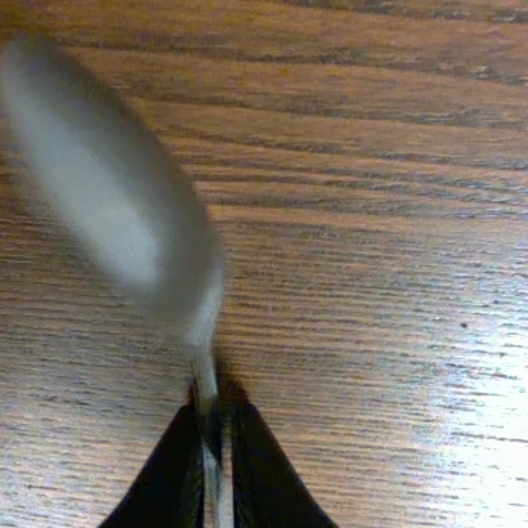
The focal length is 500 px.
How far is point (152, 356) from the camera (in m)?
0.091
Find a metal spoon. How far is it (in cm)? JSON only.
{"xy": [114, 189], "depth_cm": 7.8}
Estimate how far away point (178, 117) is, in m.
0.075
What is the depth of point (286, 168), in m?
0.077
